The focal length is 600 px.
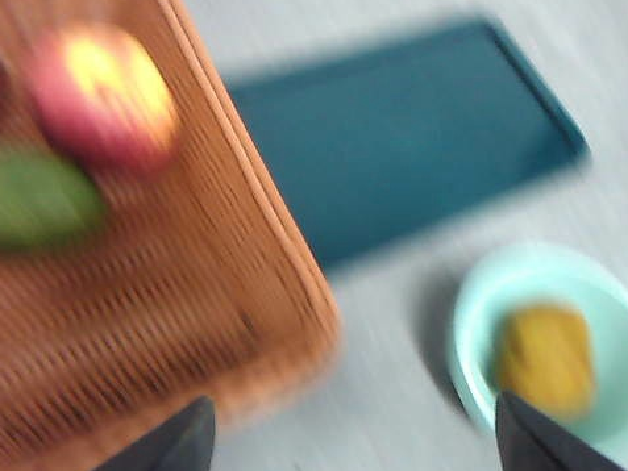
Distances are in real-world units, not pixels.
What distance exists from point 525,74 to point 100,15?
0.309 meters

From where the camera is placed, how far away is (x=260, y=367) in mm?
283

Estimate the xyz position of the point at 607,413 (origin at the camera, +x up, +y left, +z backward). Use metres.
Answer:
(-0.102, -0.167, -0.326)

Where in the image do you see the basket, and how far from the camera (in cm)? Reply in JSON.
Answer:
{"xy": [112, 282], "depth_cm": 33.5}

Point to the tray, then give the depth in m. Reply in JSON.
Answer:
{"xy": [400, 136], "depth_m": 0.425}

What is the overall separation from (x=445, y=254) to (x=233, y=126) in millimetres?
159

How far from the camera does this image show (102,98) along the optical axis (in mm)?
313

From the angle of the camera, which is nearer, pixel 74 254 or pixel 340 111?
pixel 74 254

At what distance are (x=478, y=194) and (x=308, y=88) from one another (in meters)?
0.141

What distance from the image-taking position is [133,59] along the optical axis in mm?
327

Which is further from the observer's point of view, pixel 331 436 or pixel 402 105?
pixel 402 105

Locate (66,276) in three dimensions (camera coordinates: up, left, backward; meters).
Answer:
(-0.023, 0.132, -0.332)

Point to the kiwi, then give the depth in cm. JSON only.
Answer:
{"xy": [545, 361], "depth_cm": 32.1}

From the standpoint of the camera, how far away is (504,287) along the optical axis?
1.167 ft

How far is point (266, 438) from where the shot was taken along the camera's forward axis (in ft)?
1.051

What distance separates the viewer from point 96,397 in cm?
30.7

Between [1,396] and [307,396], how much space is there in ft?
0.498

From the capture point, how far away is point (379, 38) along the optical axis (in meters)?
0.466

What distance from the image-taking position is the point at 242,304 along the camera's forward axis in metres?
0.339

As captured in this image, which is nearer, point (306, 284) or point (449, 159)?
point (306, 284)
